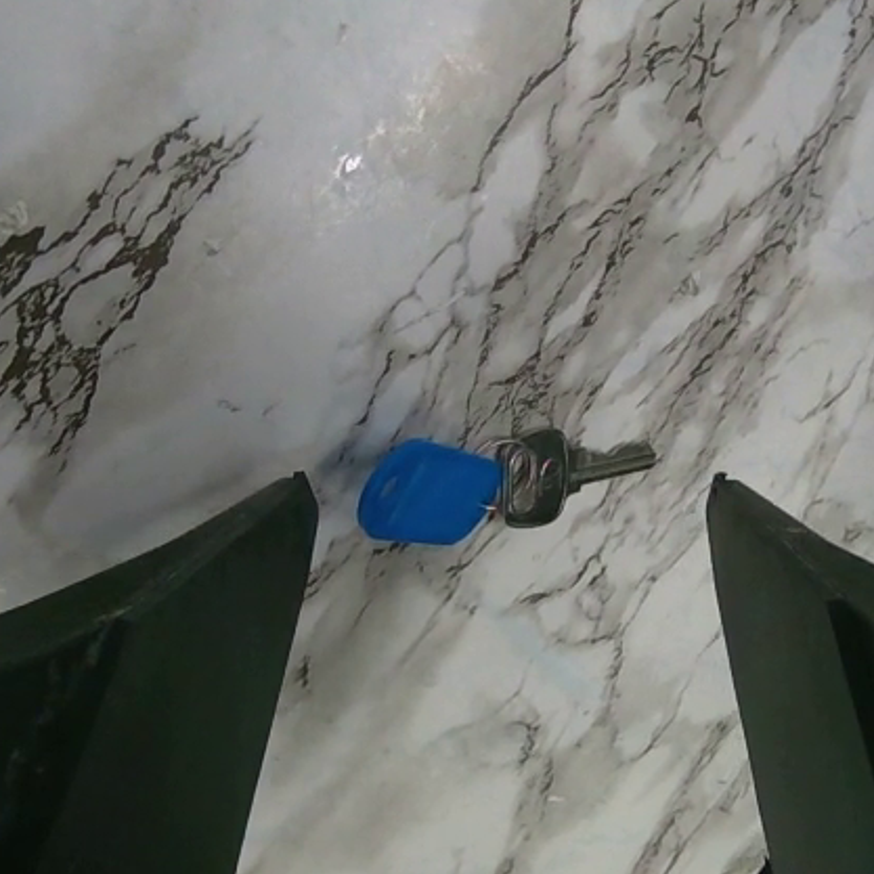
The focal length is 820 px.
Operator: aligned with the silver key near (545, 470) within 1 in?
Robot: No
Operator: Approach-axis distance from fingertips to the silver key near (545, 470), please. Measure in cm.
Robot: 3.5 cm
